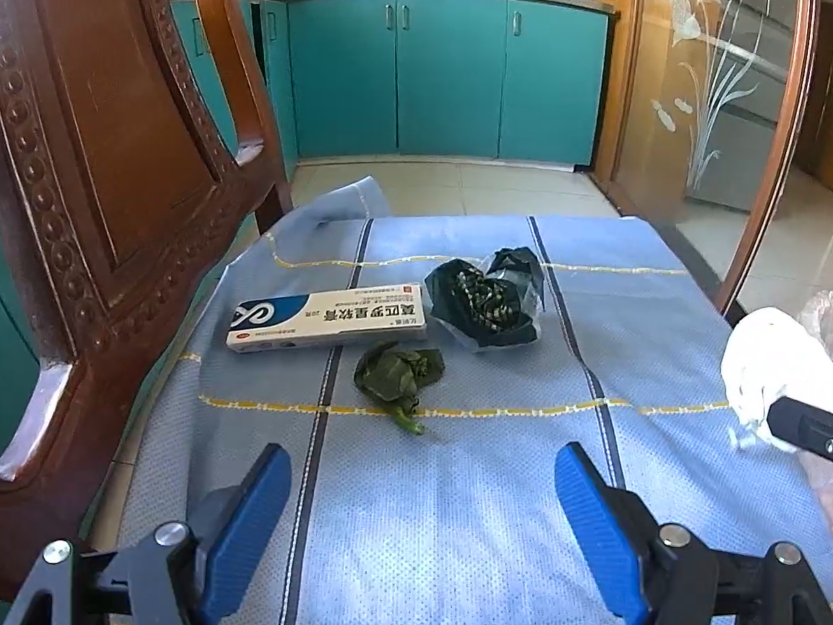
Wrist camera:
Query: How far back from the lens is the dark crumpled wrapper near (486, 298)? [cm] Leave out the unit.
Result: 26.0
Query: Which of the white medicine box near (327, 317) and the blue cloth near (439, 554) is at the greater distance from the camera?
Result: white medicine box
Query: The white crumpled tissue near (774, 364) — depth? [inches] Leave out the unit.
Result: 5.3
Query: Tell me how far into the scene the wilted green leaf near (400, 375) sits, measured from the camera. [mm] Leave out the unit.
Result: 247
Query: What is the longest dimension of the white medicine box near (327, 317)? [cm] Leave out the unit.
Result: 13.3
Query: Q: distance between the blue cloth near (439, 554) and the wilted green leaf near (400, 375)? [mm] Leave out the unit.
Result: 104
